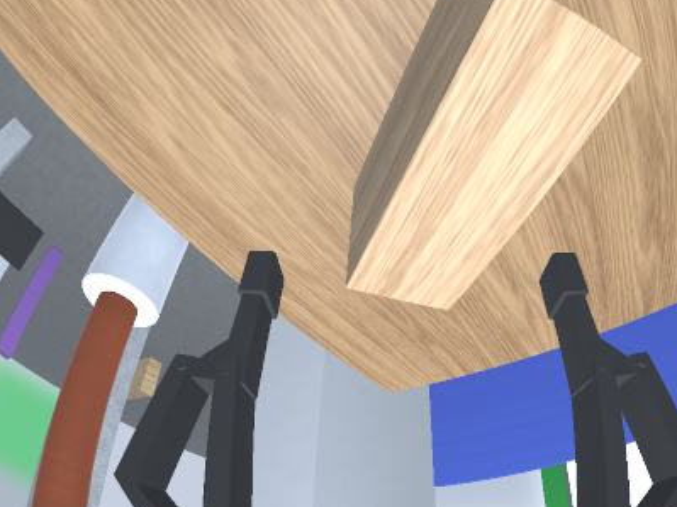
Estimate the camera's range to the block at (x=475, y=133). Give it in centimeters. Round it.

~13cm.

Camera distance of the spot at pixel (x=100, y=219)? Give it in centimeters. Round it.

~139cm.

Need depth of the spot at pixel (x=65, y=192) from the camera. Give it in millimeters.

~1296mm.

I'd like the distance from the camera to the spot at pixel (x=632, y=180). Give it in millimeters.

~229mm.

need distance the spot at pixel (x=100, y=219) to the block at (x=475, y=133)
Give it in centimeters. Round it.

~161cm.

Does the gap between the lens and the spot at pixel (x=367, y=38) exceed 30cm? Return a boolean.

False

